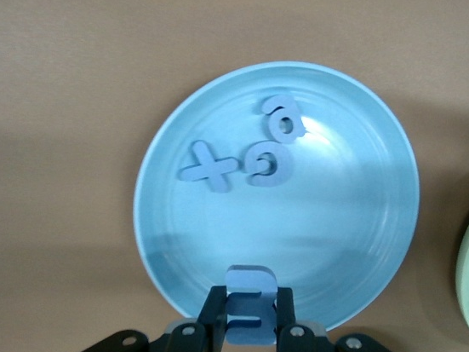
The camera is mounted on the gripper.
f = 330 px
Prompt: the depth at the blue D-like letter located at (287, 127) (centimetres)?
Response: About 23.0 centimetres.

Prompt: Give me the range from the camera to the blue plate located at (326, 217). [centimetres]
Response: About 25.2 centimetres.

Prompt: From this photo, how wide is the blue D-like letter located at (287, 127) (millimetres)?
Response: About 23 millimetres.

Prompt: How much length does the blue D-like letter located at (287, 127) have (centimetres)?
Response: About 3.3 centimetres.

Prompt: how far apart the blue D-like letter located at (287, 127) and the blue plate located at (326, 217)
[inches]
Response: About 2.9 inches.

